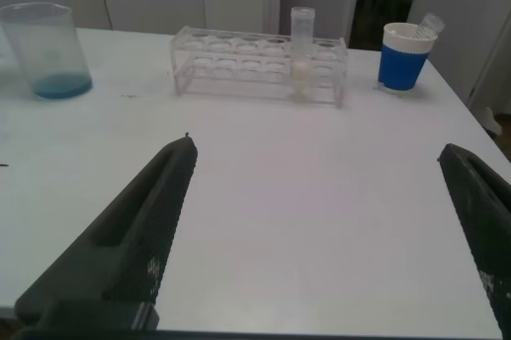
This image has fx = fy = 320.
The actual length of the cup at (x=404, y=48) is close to 101 millimeters.
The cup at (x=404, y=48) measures 64 millimeters across.
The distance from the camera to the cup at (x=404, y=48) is 454 millimeters.
